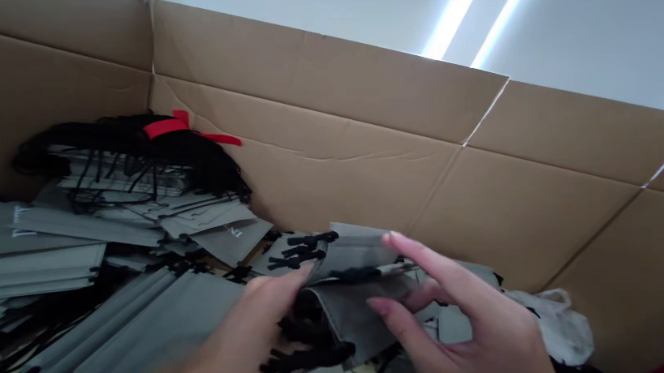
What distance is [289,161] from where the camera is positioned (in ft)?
1.990

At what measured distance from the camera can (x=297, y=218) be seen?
668 mm

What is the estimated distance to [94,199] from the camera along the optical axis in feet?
1.345

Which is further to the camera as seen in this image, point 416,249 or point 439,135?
point 439,135

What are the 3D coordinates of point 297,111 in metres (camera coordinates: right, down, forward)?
(-0.076, -0.222, 0.556)

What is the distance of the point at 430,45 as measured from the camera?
59.8 cm

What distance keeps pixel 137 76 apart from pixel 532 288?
43.21 inches

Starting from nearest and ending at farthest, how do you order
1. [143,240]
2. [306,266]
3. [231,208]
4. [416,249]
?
1. [416,249]
2. [306,266]
3. [143,240]
4. [231,208]

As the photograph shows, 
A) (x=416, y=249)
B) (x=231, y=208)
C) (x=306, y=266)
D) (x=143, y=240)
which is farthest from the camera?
(x=231, y=208)

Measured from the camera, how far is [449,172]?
0.582 m

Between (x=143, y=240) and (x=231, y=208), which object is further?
(x=231, y=208)

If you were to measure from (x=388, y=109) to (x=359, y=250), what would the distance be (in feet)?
1.389

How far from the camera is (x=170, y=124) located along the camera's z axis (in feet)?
1.726

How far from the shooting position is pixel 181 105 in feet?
1.894

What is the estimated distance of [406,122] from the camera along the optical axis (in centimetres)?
54.1

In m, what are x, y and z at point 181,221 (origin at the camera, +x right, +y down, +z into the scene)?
(-0.263, 0.081, 0.439)

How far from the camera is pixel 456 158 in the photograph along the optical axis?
1.853 ft

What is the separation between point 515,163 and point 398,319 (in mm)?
541

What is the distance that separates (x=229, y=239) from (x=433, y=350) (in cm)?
43.2

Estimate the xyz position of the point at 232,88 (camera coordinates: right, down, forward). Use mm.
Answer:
(-218, -288, 545)

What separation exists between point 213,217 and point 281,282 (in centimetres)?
34.5

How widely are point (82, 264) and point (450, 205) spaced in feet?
2.207
